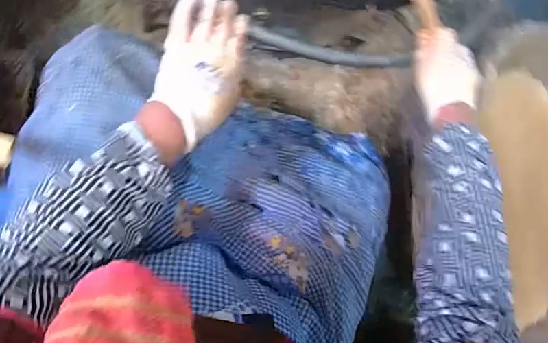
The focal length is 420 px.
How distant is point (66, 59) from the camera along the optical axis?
0.471m

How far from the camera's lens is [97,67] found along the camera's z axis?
18.25 inches

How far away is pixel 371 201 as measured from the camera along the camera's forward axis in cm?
63.8

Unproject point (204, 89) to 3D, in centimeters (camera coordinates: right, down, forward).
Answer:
(-7.0, -8.3, 41.7)

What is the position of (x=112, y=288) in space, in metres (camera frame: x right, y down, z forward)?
(-0.098, 0.076, 0.245)

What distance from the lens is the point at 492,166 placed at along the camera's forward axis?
40.6 centimetres

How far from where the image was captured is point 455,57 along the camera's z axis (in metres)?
0.471

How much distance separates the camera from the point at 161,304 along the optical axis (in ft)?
0.810

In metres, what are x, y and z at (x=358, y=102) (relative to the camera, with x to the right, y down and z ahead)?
(0.225, -0.175, 1.085)

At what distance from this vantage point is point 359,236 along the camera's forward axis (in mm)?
584

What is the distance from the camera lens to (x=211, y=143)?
0.536 meters

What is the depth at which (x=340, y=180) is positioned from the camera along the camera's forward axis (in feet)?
2.047
